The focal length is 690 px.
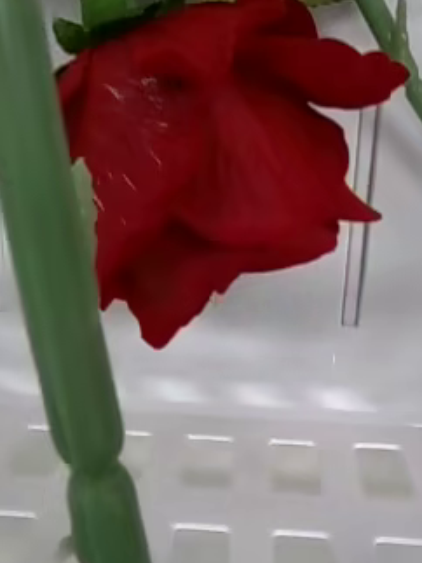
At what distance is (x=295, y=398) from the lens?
0.215 m

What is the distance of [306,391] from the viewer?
0.214 metres

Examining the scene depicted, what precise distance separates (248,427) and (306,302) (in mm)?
44

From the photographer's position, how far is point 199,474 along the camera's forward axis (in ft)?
0.642

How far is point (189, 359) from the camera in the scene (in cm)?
21.6

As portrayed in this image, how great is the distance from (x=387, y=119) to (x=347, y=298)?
0.053 meters

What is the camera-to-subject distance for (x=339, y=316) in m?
0.208

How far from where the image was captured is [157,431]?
213mm

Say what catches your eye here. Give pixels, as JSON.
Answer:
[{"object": "red flower", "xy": [206, 159]}, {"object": "green stem", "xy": [44, 262]}]

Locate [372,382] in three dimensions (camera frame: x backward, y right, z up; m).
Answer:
(-0.212, 0.049, -0.031)

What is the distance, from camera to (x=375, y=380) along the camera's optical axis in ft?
0.695

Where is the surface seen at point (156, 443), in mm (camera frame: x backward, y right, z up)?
(-208, -17, -50)

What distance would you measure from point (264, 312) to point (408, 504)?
6.7cm

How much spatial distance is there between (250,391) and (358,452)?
3.7 cm

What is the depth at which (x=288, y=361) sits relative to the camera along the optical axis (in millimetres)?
213
